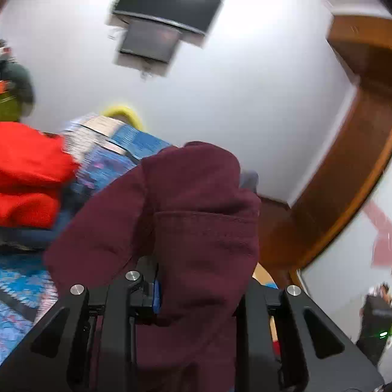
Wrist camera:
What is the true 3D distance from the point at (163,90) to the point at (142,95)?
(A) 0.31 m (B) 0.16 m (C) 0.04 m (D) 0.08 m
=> B
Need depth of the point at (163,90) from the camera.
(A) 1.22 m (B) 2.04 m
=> A
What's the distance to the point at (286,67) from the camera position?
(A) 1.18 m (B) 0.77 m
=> A
